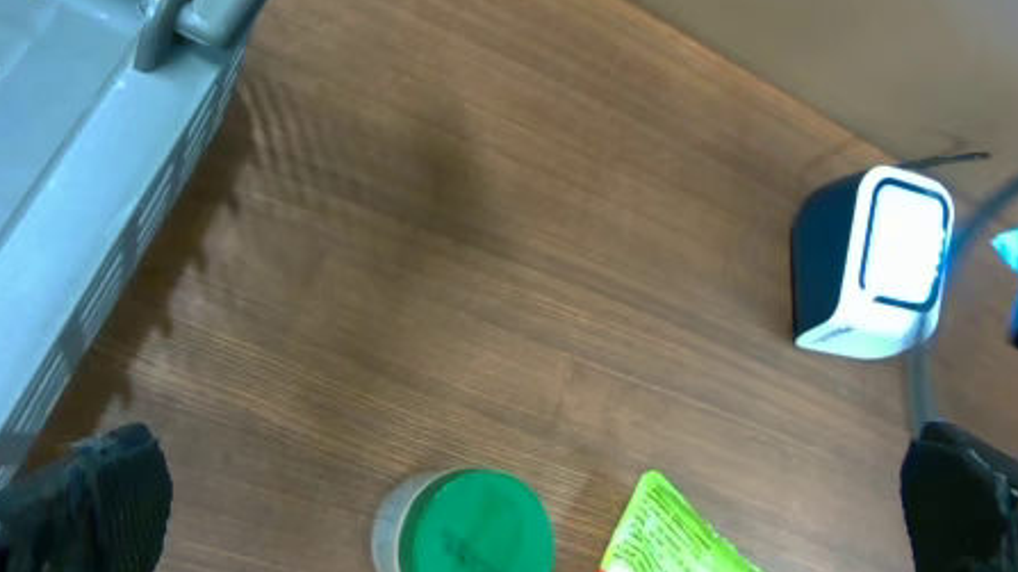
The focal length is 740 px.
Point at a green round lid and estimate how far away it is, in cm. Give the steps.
Position in the image: (479, 552)
Edge pixels: (401, 540), (552, 540)
Apparent size = 552 - 401 = 151 px
True size ≈ 6.7 cm
Depth = focal length * true size / apparent size = 740 * 6.7 / 151 = 32.8 cm
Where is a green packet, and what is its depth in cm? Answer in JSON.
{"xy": [670, 568], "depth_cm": 41.3}
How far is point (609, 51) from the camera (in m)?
0.549
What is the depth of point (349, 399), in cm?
39.8
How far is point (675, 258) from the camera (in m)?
0.511
